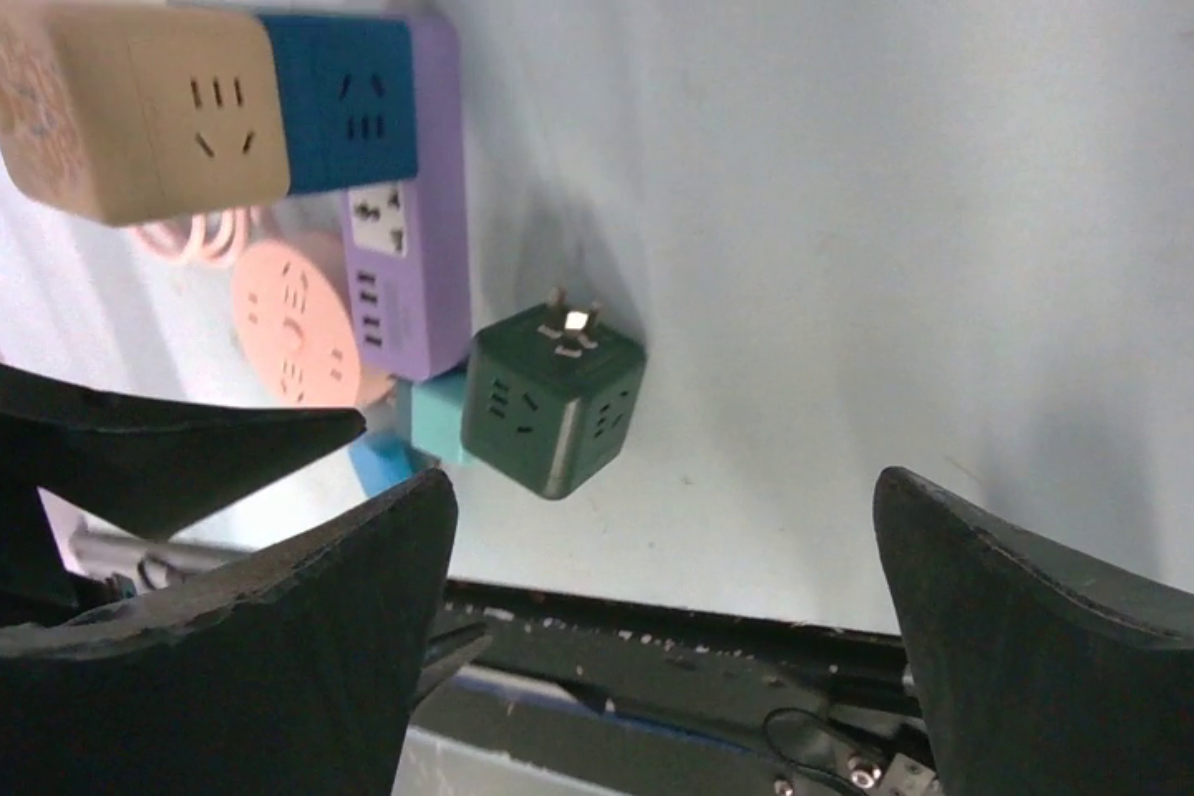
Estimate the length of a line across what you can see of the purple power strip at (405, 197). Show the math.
True span ≈ 5.5 cm
Opposite edges: (342, 200), (464, 195)
Apparent span = sqrt((464 - 342)^2 + (200 - 195)^2) = 122 px
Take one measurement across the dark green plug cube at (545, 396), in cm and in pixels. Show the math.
True span ≈ 7.5 cm
Opposite edges: (502, 471), (593, 315)
Apparent span = sqrt((593 - 502)^2 + (471 - 315)^2) = 181 px
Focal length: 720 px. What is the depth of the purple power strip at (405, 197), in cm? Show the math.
Distance = focal length * true span / apparent span = 720 * 5.5 / 122 = 32.5 cm
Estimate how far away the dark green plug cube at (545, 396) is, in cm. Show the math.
Distance = focal length * true span / apparent span = 720 * 7.5 / 181 = 29.8 cm
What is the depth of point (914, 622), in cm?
12.5
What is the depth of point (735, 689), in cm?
35.6
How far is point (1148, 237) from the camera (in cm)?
21.1
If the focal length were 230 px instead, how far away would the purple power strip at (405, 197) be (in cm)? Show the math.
Distance = focal length * true span / apparent span = 230 * 5.5 / 122 = 10.4 cm
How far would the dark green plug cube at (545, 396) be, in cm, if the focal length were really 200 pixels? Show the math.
Distance = focal length * true span / apparent span = 200 * 7.5 / 181 = 8.3 cm
